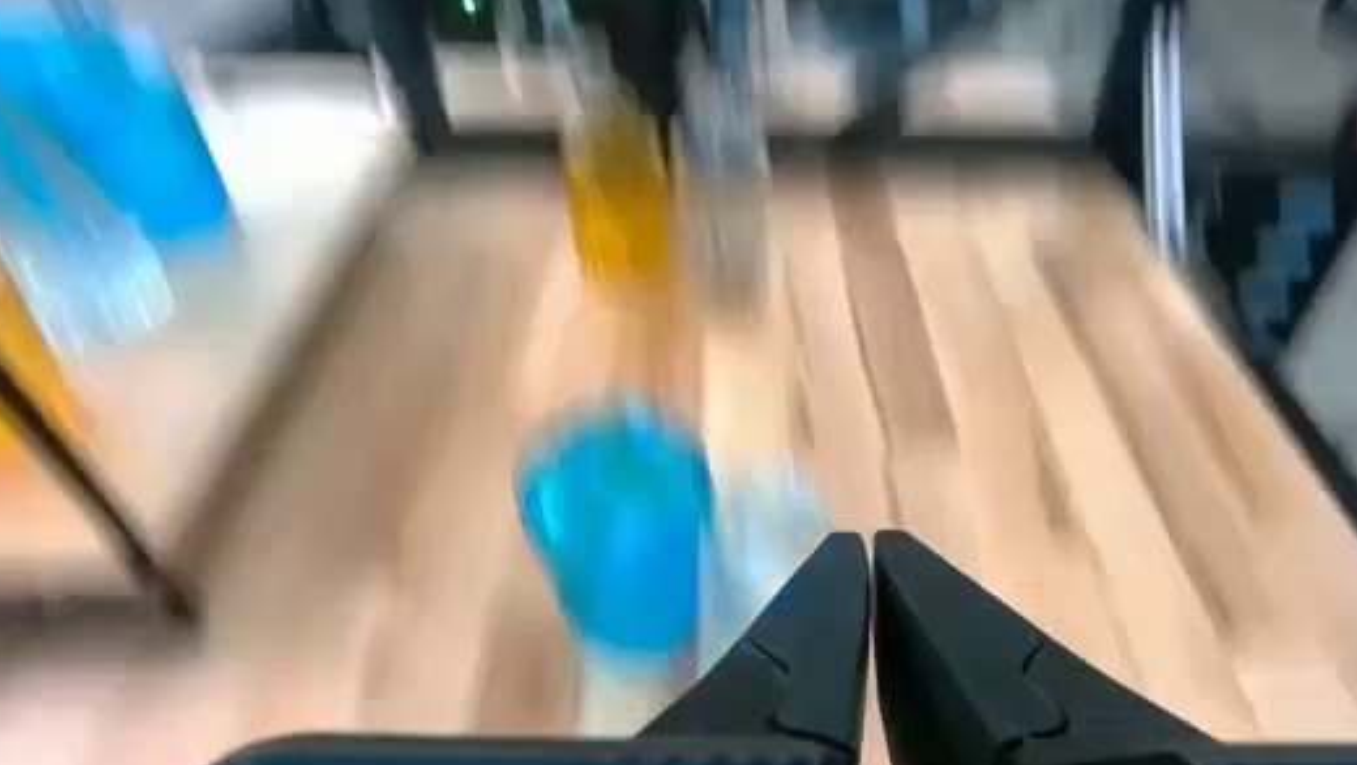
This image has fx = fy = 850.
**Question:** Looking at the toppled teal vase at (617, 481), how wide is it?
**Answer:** About 65 mm, judging by the image.

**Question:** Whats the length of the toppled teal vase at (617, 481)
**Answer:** It measures roughly 93 mm.

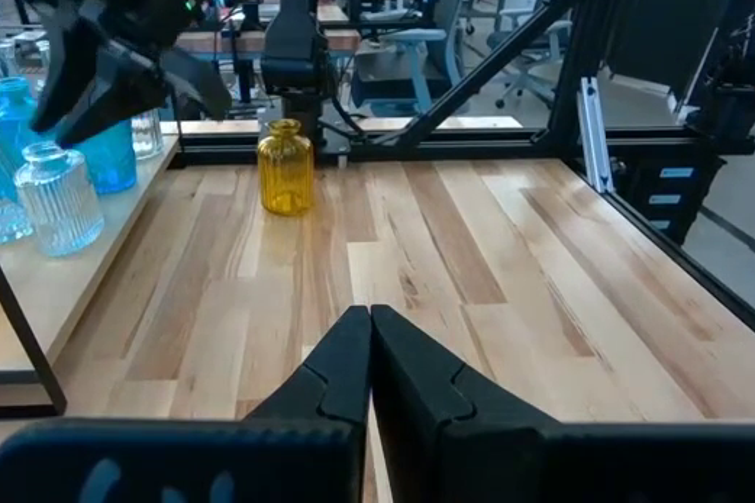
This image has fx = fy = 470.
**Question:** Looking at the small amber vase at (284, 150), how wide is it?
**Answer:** About 58 mm, judging by the image.

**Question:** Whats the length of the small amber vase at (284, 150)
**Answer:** It measures roughly 105 mm.

